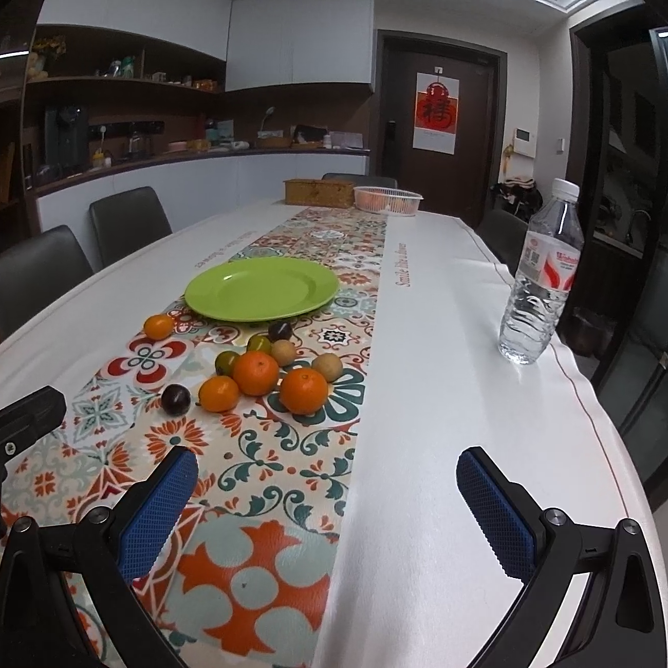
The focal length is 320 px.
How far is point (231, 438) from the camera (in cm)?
24.3
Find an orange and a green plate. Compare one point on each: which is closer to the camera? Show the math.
Orange: at (255, 372), depth ≈ 26.7 cm
Green plate: at (255, 288), depth ≈ 45.7 cm
Compare the depths: 26.7 < 45.7
Answer: orange
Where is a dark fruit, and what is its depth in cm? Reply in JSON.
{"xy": [175, 400], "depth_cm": 25.0}
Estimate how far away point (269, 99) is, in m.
1.816
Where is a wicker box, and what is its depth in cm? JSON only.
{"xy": [301, 191], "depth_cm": 110.3}
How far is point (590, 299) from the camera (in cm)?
162.6
